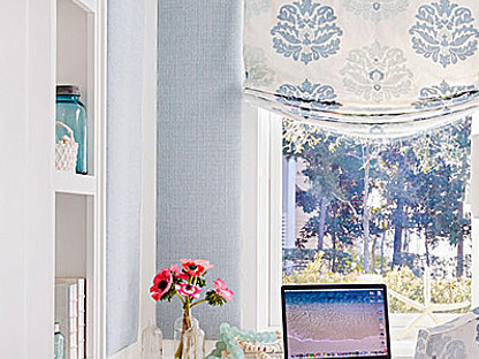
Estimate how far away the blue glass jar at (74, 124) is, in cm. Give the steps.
Edges: (75, 86), (76, 173)
True size: about 22.2 cm
Apparent size = sqrt((76 - 75)^2 + (173 - 86)^2) = 87 px
Focal length: about 1160 px
Distance from the camera = focal length * true size / apparent size = 1160 * 22.2 / 87 = 296.0 cm
